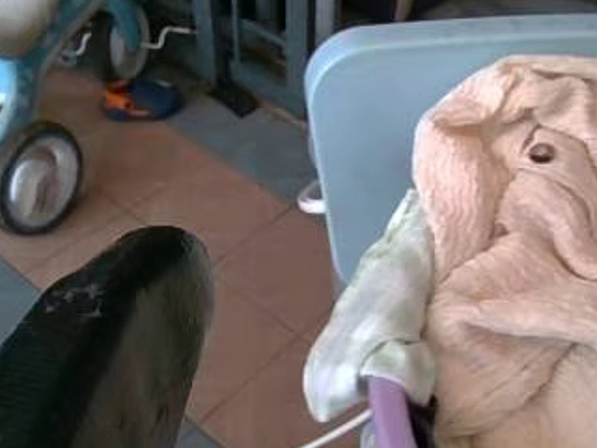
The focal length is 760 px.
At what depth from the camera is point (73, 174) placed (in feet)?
3.775

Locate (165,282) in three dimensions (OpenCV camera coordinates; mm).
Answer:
(-15, 7, 87)

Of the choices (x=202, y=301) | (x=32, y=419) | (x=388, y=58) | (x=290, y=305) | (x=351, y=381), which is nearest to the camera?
(x=32, y=419)

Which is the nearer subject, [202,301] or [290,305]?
[202,301]

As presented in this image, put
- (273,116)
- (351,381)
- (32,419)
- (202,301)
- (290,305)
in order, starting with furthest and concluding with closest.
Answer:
(273,116) → (290,305) → (351,381) → (202,301) → (32,419)

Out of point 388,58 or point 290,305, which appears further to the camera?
point 290,305

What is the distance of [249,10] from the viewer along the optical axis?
1.300m

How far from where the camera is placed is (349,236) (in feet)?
1.566

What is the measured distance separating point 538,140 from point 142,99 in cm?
101.9

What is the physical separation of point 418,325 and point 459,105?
0.420 feet

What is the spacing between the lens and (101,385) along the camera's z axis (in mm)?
68

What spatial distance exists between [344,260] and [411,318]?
0.161m

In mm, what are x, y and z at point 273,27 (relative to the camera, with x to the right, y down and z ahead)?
(-40, -331, 1286)

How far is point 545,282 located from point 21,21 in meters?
0.991

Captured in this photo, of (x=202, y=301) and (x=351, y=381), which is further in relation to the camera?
(x=351, y=381)

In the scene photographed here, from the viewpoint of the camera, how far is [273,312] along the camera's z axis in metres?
1.051

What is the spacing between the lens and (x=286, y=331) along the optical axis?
1.031 metres

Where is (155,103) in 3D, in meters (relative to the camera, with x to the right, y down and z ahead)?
(-0.237, -0.203, 1.314)

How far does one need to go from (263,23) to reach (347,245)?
893mm

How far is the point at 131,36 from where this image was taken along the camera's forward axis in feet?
4.361

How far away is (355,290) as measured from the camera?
364 millimetres

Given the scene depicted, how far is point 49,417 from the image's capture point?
0.206 feet

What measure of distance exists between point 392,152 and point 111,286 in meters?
0.372
